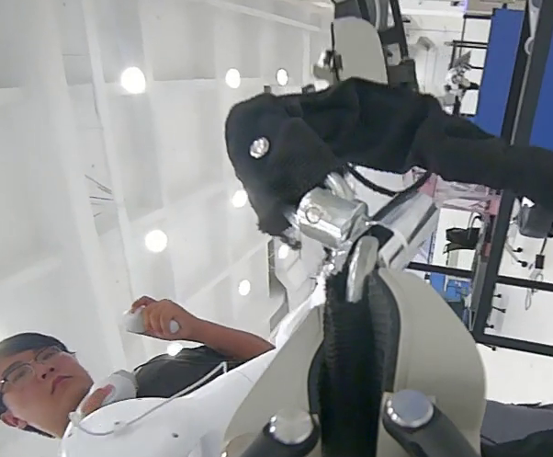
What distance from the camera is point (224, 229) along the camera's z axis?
5942 millimetres

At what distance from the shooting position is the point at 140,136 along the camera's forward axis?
16.023 feet

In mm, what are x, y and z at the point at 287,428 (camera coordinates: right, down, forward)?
(1, 37, 79)

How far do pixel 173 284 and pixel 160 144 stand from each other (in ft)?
4.87

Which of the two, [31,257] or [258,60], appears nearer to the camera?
[31,257]

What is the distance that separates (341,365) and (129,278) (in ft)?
16.04

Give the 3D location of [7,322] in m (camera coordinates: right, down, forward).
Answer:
(-2.142, 0.765, 3.853)

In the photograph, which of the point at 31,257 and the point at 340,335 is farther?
the point at 31,257

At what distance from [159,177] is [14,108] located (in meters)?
1.40

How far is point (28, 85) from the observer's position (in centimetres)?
412.2

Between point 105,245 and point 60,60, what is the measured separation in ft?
5.21

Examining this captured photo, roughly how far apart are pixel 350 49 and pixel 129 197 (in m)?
4.75

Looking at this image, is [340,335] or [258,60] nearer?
[340,335]

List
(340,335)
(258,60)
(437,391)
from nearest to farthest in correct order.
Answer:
(437,391) → (340,335) → (258,60)

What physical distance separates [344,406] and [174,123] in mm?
5349

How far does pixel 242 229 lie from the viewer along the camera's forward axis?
6.17 metres

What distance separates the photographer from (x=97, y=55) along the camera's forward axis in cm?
454.6

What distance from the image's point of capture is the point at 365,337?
10.9cm

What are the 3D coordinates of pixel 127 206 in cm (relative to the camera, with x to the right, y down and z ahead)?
(-146.0, -18.7, 478.0)

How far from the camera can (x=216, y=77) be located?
5814 millimetres

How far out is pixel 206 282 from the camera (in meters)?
5.68

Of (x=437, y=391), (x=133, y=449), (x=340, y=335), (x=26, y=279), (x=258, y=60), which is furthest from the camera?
(x=258, y=60)

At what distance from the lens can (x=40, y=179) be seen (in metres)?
4.17
